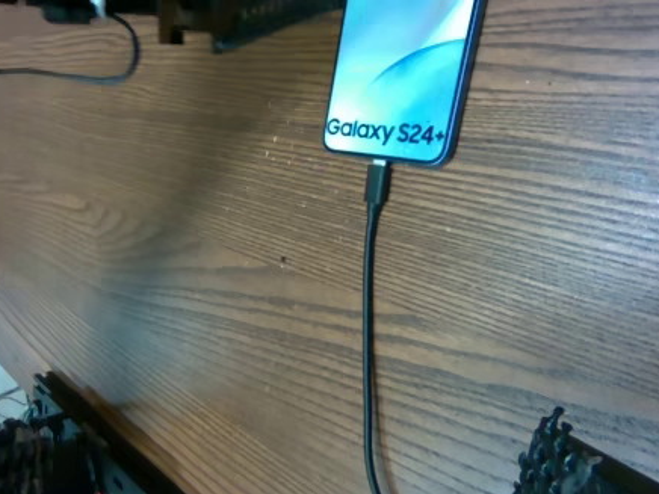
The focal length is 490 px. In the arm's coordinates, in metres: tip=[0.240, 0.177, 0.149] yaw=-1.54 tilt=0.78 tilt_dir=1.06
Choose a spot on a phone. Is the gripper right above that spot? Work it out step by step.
Phone: at (407, 43)
Going straight down, the gripper lands at: (524, 334)
Error right in the picture ≈ -0.055 m
Error up in the picture ≈ 0.138 m
Picture right, in the arm's axes = (cos(yaw), sin(yaw)) = (cos(-1.54), sin(-1.54)) = (0.031, -1.000)
Picture up, in the arm's axes = (-sin(yaw), cos(yaw)) = (1.000, 0.031)
Move = error right × picture right + error up × picture up = -0.055 × (0.031, -1.000) + 0.138 × (1.000, 0.031) = (0.136, 0.059) m
Target = tip + move = (0.240, 0.177) + (0.136, 0.059) = (0.376, 0.236) m
Length of the move = √(0.136² + 0.059²) = 0.148 m
Lined up (within 0.02 m)? 0.148 ≥ 0.02, so no
